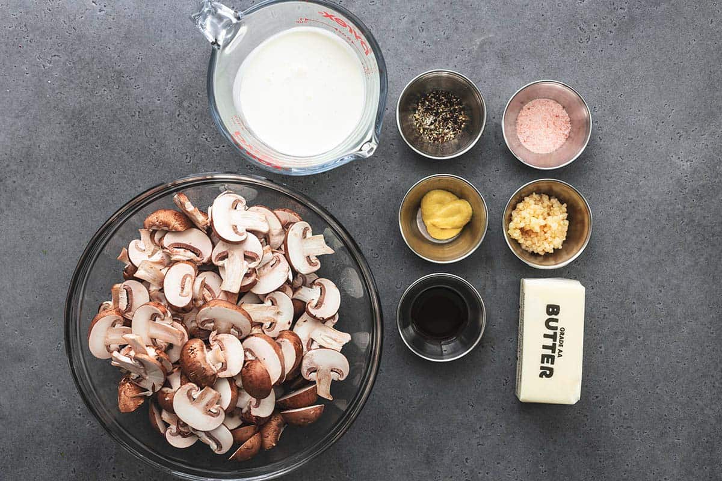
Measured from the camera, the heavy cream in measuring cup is 49 cm away.
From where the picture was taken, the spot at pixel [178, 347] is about 45 cm away.
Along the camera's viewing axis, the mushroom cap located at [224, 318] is 45 cm out.
